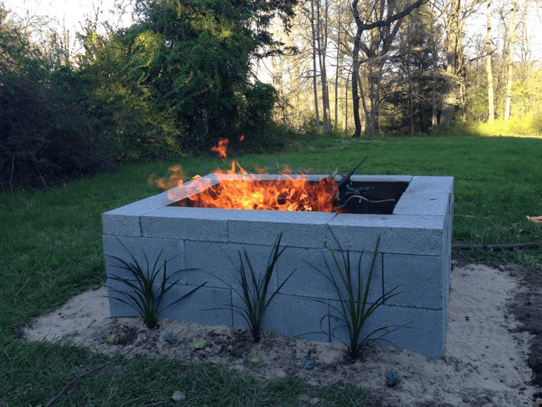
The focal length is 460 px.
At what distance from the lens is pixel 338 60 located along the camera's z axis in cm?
2186

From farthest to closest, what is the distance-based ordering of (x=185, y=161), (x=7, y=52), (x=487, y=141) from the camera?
(x=487, y=141)
(x=185, y=161)
(x=7, y=52)

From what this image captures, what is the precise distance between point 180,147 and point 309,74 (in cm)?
1075

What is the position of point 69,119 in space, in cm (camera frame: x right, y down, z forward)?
(-378, -157, 866)

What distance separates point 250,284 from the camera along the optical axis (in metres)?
3.07

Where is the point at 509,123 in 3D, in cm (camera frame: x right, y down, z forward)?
(1067, -358, 2067)

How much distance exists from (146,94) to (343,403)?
37.1 ft

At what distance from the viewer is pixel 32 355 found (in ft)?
9.69

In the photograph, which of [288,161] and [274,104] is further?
[274,104]

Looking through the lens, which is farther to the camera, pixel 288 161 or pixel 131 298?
pixel 288 161

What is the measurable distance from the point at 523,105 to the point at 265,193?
22.8 metres

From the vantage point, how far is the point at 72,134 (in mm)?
9023

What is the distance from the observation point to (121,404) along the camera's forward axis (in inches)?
95.2

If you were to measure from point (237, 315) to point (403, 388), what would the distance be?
1193 mm

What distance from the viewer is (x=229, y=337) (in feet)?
10.2

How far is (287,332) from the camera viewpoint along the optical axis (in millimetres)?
3076

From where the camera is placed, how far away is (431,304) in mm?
2678

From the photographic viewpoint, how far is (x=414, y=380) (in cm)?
257

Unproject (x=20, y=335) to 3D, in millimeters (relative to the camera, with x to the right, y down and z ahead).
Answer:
(-1787, 945, 3301)

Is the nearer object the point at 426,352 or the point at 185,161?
the point at 426,352

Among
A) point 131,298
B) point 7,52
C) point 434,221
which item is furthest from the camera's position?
point 7,52

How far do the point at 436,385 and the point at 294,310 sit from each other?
0.94m

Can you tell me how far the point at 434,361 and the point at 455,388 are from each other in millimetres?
259
